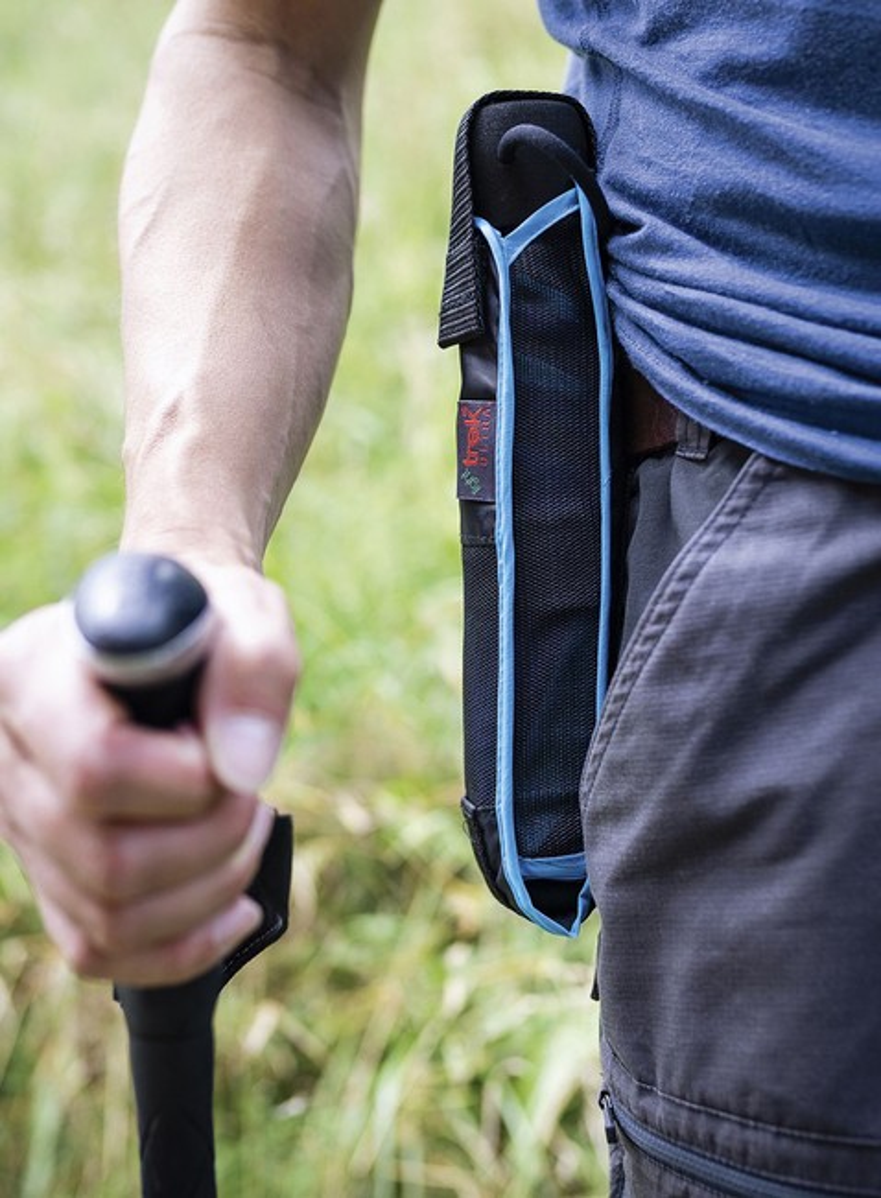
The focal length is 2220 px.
The depth at the umbrella carry case at <528, 491> is 31.3 inches.
The camera is separated from the red label tag at <476, 450> by 31.6 inches.
From the lens, point <37, 795> is about 23.0 inches away.
